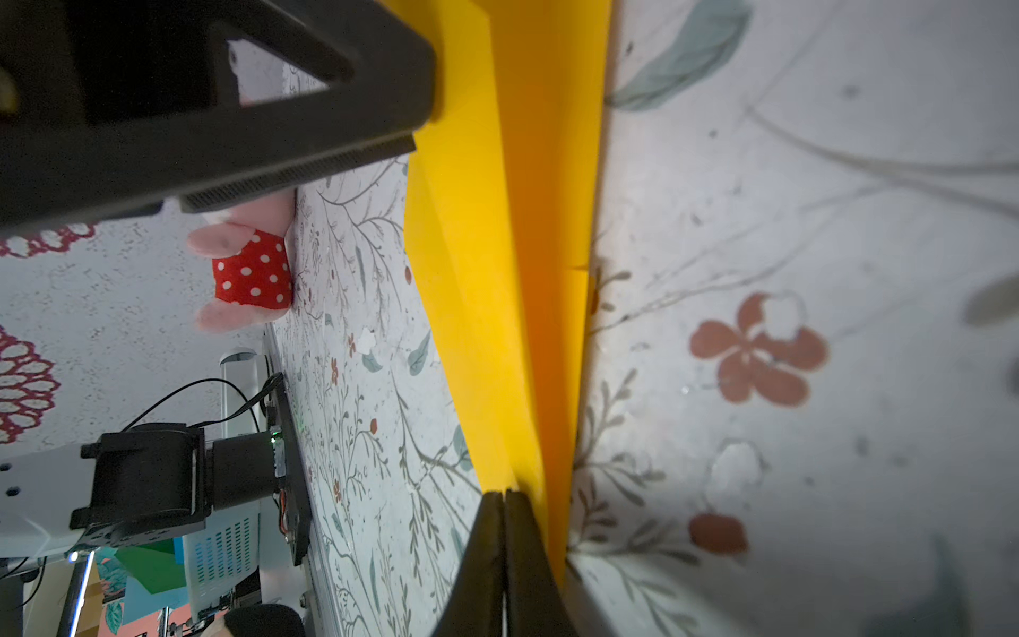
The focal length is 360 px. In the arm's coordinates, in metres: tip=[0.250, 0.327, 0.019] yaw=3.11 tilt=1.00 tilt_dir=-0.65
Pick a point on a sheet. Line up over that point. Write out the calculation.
Sheet: pixel (479, 276)
Spot straight below the gripper: (520, 506)
Error right in the image ≈ 0.005 m (as if seen from straight overhead; perspective puts the point's pixel left of the landing spot)
Error up in the image ≈ 0.057 m
Image right, in the arm's axes = (cos(yaw), sin(yaw)) = (cos(3.11), sin(3.11)) = (-1.000, 0.032)
Image up, in the arm's axes = (-sin(yaw), cos(yaw)) = (-0.032, -1.000)
Move = error right × image right + error up × image up = 0.005 × (-1.000, 0.032) + 0.057 × (-0.032, -1.000) = (-0.007, -0.057) m
Goal = tip + move = (0.250, 0.327) + (-0.007, -0.057) = (0.243, 0.270) m
Length of the move = √((-0.007)² + (-0.057)²) = 0.057 m
Lined up already (within 0.02 m)? 0.057 ≥ 0.02, so no
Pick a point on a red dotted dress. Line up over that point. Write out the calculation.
Red dotted dress: pixel (248, 269)
Spot straight below the gripper: (520, 506)
Error right in the image ≈ -0.334 m
Error up in the image ≈ 0.097 m
Image right, in the arm's axes = (cos(yaw), sin(yaw)) = (cos(3.11), sin(3.11)) = (-1.000, 0.032)
Image up, in the arm's axes = (-sin(yaw), cos(yaw)) = (-0.032, -1.000)
Move = error right × image right + error up × image up = -0.334 × (-1.000, 0.032) + 0.097 × (-0.032, -1.000) = (0.331, -0.108) m
Goal = tip + move = (0.250, 0.327) + (0.331, -0.108) = (0.581, 0.219) m
Length of the move = √(0.331² + (-0.108)²) = 0.348 m
Lined up already (within 0.02 m)? 0.348 ≥ 0.02, so no
